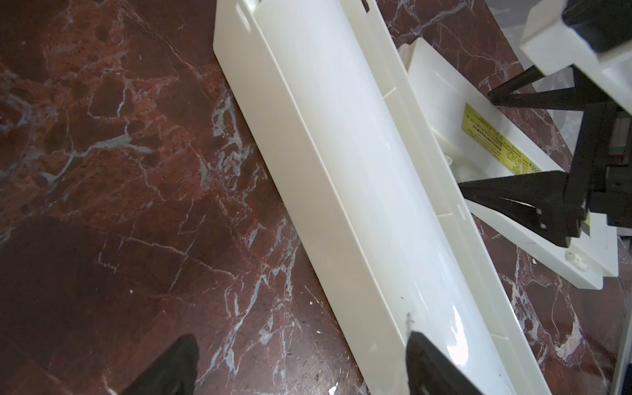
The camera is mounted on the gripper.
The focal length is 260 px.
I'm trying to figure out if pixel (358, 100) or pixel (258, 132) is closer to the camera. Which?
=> Pixel (358, 100).
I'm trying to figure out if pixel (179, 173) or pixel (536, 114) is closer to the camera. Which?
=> Pixel (179, 173).
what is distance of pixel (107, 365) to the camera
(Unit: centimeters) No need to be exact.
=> 13 cm.
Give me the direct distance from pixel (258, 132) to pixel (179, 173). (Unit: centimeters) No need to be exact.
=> 5 cm.
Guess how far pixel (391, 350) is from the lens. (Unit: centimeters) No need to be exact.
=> 15 cm.
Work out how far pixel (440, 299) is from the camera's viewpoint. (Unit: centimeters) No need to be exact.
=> 14 cm.
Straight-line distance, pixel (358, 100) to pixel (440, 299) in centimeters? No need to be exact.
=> 10 cm.
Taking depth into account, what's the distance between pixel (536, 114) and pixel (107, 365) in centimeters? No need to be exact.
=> 51 cm.
